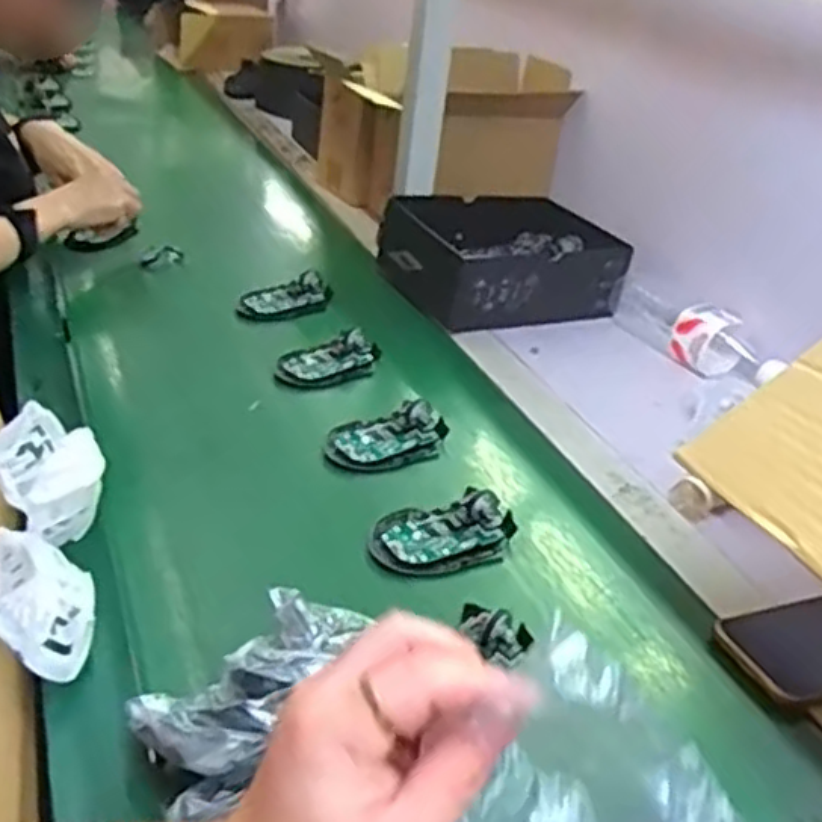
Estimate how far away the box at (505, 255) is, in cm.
109.6
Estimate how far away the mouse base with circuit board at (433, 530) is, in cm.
68.8
